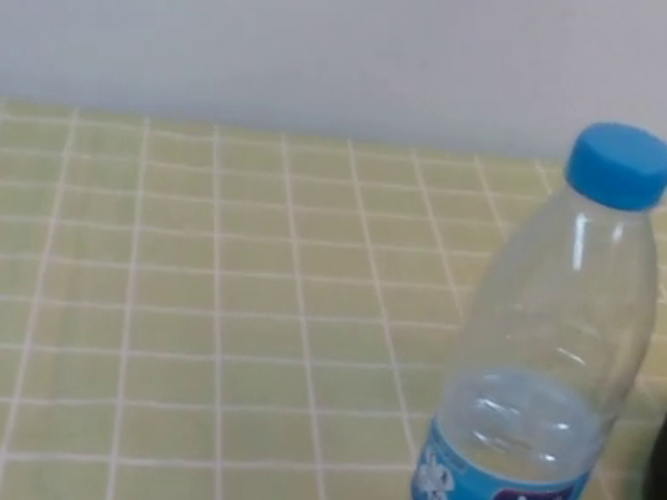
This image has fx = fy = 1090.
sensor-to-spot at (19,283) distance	23.1 inches
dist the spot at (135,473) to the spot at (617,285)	9.5 inches
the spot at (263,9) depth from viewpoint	29.0 inches
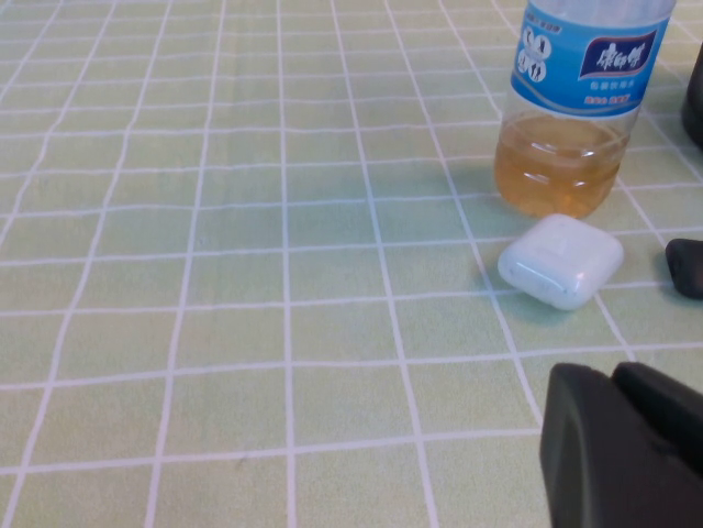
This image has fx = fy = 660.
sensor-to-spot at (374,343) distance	11.0 inches
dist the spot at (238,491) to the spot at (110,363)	3.3 inches
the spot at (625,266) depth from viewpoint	12.4 inches
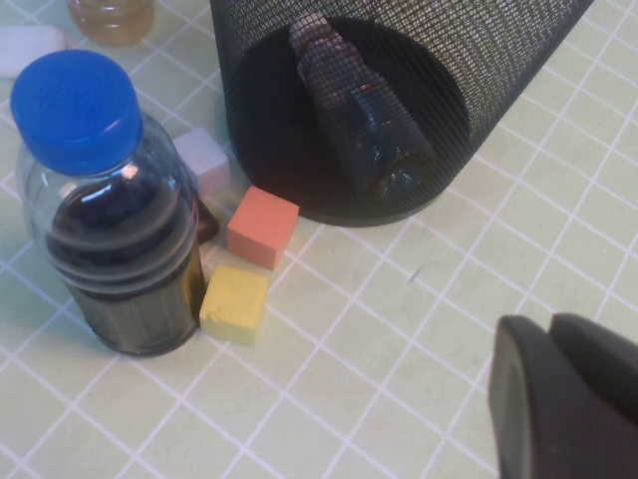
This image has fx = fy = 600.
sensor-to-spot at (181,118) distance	18.8 inches
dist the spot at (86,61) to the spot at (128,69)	11.3 inches
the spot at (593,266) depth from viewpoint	18.0 inches
